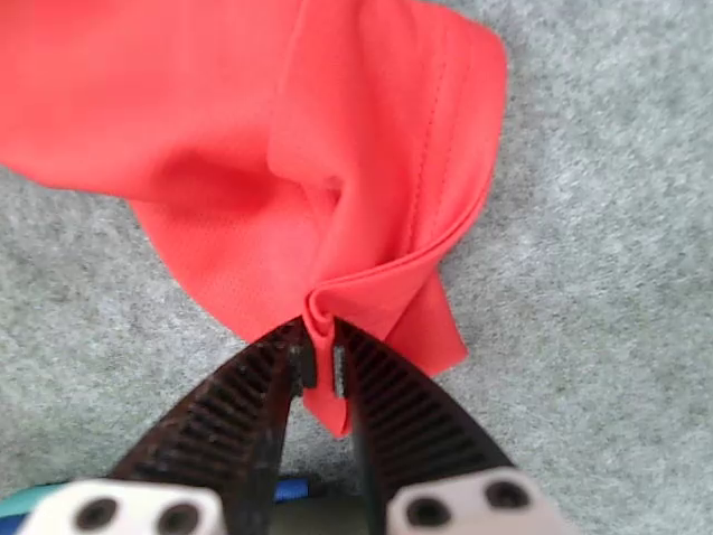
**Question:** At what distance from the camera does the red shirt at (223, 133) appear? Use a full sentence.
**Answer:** The red shirt at (223, 133) appears at a camera distance of 13.4 cm.

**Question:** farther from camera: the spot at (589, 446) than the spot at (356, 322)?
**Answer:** yes

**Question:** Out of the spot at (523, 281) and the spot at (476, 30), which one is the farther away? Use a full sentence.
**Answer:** Between the spot at (523, 281) and the spot at (476, 30), the one lying at greater depth is the spot at (523, 281).

